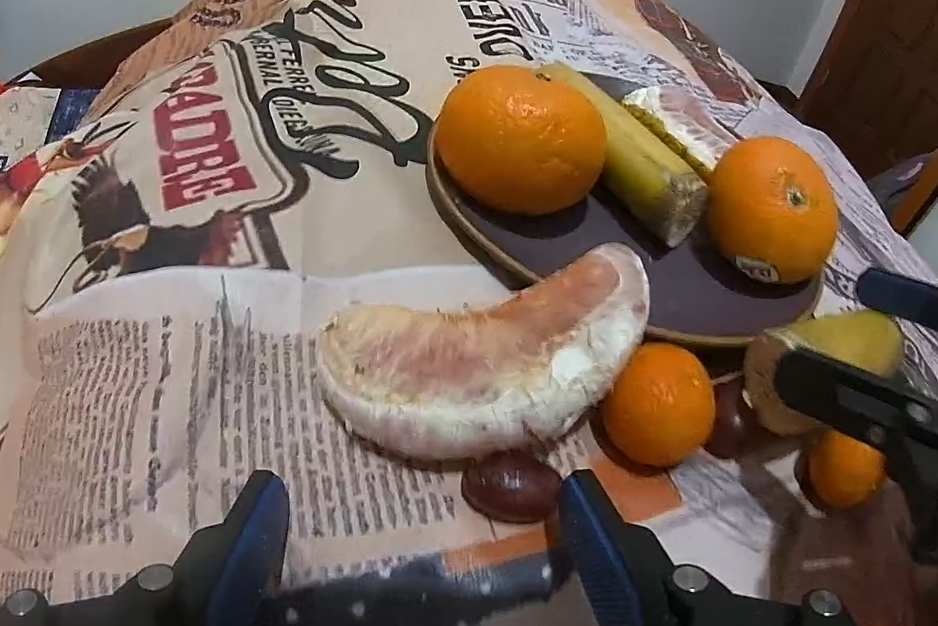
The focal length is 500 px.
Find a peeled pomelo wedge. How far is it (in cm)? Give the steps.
Pixel: (471, 382)
Edge pixels: (328, 403), (645, 326)
Size in the image = √((645 - 328)² + (403 - 326)²) = 326 px
Physical size ≈ 9.0 cm
Distance = focal length · physical size / size in the image = 500 · 9.0 / 326 = 13.8 cm
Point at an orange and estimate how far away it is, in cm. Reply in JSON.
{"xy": [520, 141], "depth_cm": 15.8}
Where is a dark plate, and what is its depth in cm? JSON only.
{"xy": [705, 302], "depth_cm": 17.1}
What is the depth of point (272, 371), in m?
0.141
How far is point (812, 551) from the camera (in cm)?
11.6
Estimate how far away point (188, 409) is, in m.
0.126
